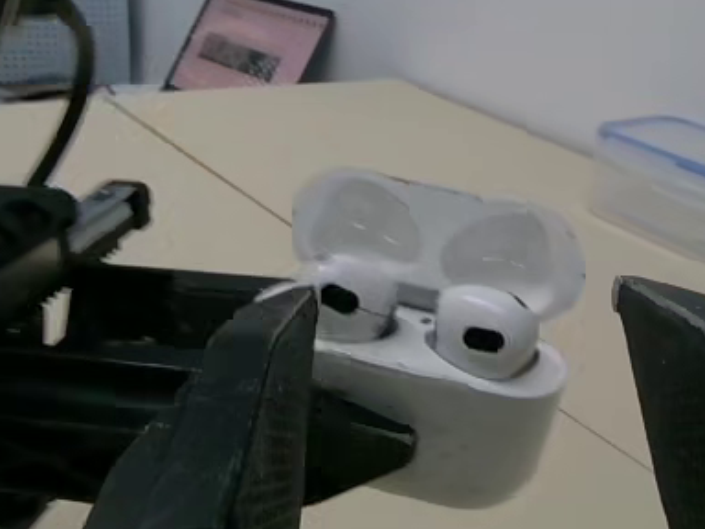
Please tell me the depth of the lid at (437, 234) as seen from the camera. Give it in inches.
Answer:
4.8 in
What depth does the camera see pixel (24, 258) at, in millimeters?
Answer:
132 mm
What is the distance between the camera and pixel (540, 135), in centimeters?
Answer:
78.2 cm
